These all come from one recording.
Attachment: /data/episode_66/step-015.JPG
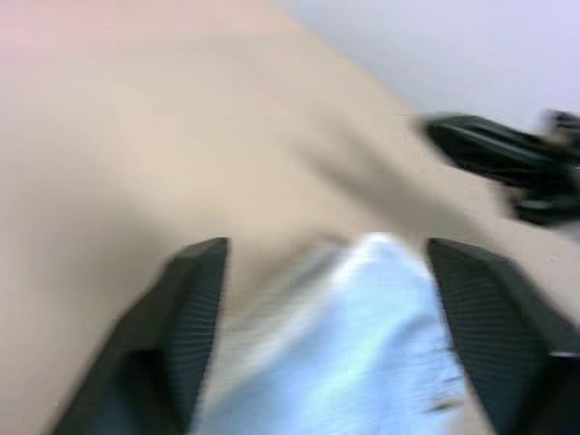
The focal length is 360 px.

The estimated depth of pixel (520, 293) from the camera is 3 inches.
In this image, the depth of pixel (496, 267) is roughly 3 inches.
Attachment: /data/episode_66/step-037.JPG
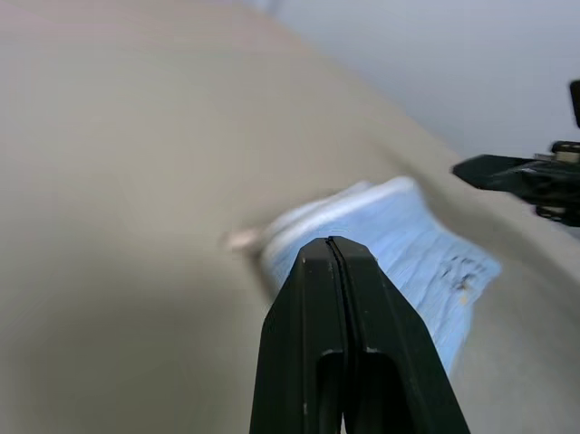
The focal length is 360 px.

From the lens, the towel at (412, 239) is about 10 inches away.
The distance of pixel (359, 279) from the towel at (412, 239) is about 7 inches.
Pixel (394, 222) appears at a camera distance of 10 inches.
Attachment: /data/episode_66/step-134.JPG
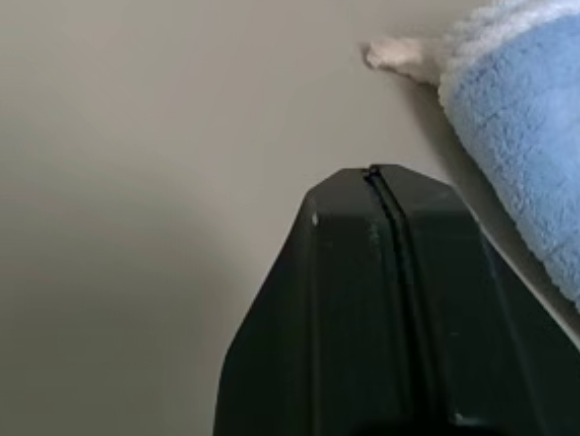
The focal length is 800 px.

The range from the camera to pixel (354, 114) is 8 inches.
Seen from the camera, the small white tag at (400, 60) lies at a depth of 9 inches.
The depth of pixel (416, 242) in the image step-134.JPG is 3 inches.
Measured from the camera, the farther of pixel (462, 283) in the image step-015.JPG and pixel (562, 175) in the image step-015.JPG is pixel (562, 175) in the image step-015.JPG.
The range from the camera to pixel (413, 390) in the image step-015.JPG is 8 inches.
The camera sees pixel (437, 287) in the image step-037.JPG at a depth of 9 inches.
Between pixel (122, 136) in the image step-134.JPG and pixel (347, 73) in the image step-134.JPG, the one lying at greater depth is pixel (347, 73) in the image step-134.JPG.
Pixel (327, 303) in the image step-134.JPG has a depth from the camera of 3 inches.
